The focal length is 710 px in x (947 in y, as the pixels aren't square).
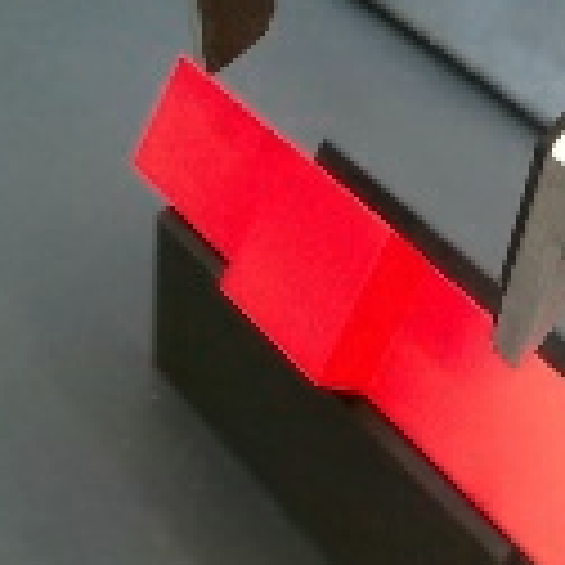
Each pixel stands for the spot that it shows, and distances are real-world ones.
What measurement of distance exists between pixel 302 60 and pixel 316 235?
237mm

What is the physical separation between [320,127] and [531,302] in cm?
22.9

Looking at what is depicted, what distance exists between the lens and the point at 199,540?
0.676 ft

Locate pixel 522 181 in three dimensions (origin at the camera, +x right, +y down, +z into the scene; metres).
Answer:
(0.119, -0.038, 0.344)

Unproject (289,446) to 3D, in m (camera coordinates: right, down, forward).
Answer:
(0.002, 0.035, 0.201)

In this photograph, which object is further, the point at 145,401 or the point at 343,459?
the point at 145,401

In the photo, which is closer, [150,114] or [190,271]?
[190,271]

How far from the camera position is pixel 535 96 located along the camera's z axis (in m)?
0.37

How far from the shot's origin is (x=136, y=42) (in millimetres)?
361

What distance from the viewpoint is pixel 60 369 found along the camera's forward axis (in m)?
0.23

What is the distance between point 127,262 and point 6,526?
0.09 metres

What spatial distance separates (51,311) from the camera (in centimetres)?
24.9

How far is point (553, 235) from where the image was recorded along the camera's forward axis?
11.3 cm

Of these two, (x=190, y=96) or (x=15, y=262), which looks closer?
(x=190, y=96)

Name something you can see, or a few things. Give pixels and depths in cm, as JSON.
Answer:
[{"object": "fixture", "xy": [298, 464], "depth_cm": 20.1}]

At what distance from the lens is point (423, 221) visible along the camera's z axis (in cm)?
24.8

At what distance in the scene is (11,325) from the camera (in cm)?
24.3

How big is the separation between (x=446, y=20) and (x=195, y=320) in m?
0.25
